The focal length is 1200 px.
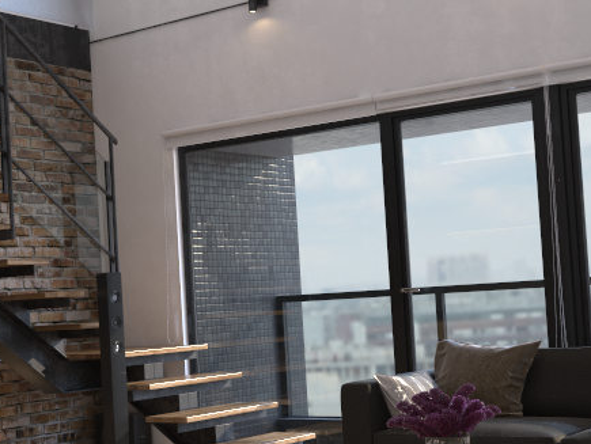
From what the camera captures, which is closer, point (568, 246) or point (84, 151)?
point (568, 246)

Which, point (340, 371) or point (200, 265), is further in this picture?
point (200, 265)

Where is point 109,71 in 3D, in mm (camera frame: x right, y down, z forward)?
(-1280, -1036, 8251)

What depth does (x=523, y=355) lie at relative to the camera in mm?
5889

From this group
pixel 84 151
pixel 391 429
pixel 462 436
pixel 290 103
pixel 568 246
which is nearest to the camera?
pixel 462 436

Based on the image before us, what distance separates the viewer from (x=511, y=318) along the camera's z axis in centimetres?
664

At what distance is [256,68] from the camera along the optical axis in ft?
24.8

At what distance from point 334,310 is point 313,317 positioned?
0.16m

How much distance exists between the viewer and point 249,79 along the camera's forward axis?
758cm

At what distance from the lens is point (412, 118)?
6.99 meters

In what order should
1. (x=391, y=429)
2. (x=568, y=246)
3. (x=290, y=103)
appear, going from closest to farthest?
(x=391, y=429) → (x=568, y=246) → (x=290, y=103)

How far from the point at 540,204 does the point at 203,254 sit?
91.9 inches

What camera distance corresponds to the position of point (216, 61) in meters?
7.73

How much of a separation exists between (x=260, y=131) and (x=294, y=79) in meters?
0.39

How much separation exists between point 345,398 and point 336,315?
1.59m

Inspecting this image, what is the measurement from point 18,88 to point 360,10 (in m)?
2.06

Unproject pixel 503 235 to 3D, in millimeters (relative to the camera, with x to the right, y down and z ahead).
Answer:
(1139, 76, 6676)

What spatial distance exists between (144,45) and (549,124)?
2925 millimetres

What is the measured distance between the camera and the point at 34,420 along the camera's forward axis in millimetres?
7626

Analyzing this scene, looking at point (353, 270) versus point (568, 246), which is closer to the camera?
point (568, 246)

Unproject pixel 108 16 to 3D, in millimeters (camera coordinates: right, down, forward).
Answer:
(-1292, -1412, 8273)

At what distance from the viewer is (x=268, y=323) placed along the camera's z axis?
7.53 m

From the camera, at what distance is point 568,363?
5855mm
